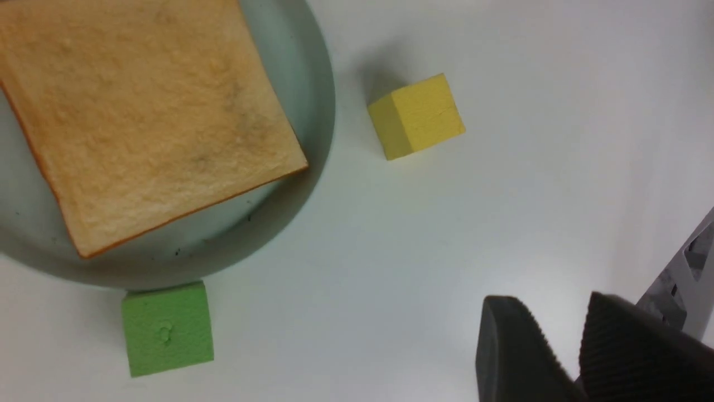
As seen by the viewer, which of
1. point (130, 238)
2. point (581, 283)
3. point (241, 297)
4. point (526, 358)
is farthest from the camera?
point (581, 283)

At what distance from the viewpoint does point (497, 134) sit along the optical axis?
1.077 feet

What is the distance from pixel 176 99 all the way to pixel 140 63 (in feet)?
0.073

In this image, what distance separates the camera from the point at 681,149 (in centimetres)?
38.4

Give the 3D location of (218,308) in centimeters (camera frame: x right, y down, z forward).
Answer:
(-7.3, 5.3, 26.4)

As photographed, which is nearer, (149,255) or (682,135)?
(149,255)

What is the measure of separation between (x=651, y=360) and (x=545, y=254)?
0.826ft

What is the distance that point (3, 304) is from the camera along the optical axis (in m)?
0.231

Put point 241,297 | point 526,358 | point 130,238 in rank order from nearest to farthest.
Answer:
point 526,358 < point 130,238 < point 241,297

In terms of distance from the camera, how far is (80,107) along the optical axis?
0.228 meters

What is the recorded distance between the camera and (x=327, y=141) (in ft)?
0.875

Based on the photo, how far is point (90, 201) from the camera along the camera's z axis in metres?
0.227

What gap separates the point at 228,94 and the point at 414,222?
130 mm

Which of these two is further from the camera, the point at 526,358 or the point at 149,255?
the point at 149,255

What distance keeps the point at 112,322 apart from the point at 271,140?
0.385 feet

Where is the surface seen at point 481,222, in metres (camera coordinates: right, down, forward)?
(0.077, 0.010, 0.320)

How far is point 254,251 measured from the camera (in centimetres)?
24.7

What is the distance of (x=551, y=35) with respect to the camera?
0.348 metres

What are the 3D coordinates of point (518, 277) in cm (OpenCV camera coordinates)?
(10.3, 4.6, 32.7)

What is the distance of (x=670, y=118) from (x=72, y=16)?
39.6 cm

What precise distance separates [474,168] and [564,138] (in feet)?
0.248

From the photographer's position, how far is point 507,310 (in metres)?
0.103
